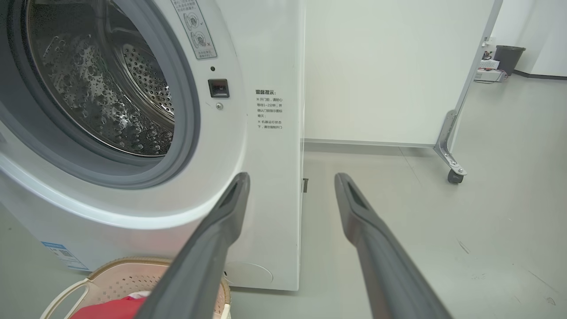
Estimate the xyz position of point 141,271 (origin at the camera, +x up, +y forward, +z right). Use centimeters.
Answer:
(-20.9, 39.7, -26.6)

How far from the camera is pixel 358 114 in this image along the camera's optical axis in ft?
2.704

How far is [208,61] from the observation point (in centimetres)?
21.8

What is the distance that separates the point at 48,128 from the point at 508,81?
10.463 ft

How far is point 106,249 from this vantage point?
1.349 ft

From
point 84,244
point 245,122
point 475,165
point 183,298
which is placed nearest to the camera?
point 183,298

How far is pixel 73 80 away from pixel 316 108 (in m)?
0.693

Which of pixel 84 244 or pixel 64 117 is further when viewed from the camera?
pixel 84 244

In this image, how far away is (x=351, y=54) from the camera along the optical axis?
701 mm

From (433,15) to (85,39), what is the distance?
0.910 metres

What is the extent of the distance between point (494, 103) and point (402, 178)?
1.356 m

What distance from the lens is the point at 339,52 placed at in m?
0.702

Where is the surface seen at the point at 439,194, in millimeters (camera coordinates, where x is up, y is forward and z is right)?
(-116, 724, 530)

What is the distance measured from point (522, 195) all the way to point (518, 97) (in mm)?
1495

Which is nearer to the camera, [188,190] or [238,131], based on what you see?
[238,131]

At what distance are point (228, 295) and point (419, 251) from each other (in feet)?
1.587

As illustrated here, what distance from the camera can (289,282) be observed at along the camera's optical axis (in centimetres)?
42.3

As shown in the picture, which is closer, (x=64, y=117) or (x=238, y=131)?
(x=238, y=131)

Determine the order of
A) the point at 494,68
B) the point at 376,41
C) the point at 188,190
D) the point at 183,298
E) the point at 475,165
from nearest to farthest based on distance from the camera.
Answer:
the point at 183,298 → the point at 188,190 → the point at 376,41 → the point at 475,165 → the point at 494,68

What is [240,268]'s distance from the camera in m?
0.403

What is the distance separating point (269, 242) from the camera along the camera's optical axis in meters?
0.353

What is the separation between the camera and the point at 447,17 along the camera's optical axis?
606mm

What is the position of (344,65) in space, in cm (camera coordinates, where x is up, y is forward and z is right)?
(31.7, 72.5, 20.6)
